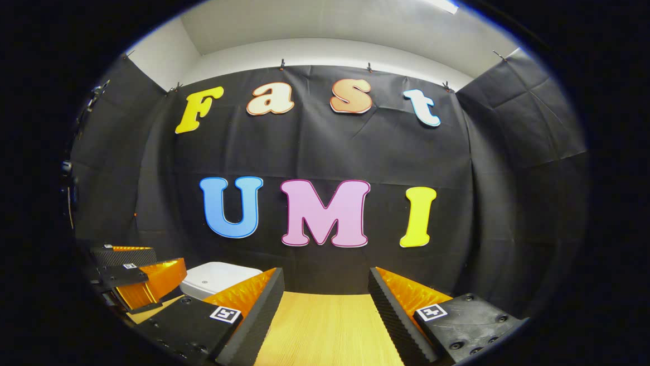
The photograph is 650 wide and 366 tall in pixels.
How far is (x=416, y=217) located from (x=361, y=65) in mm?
1222

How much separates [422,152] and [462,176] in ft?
1.048

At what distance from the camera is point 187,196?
2.179 ft

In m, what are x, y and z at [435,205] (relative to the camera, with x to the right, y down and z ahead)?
(0.561, 0.117, 0.772)

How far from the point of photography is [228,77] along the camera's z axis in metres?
0.726

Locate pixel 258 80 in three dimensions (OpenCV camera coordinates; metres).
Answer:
(-0.361, -0.654, 0.788)

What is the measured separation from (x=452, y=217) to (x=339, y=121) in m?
0.825

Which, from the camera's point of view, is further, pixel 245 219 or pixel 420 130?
pixel 420 130

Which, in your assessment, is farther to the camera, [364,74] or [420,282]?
[364,74]

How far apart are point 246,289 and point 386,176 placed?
770mm

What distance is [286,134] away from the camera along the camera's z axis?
2.611 feet

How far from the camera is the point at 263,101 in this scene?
807 millimetres

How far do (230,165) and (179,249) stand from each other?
58.2cm

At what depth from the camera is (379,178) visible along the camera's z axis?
2.541 feet

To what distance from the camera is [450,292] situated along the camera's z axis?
69.7 cm

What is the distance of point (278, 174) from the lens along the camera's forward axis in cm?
75.2

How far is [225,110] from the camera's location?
2.391ft

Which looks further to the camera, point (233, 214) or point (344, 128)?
point (344, 128)

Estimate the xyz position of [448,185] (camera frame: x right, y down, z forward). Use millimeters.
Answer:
(664, 3, 793)

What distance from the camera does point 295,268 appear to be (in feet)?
2.365

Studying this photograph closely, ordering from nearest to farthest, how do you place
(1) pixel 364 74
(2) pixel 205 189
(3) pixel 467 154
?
(2) pixel 205 189 < (3) pixel 467 154 < (1) pixel 364 74

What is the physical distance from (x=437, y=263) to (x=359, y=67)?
1.468m

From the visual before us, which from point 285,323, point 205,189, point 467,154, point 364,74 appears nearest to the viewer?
point 285,323
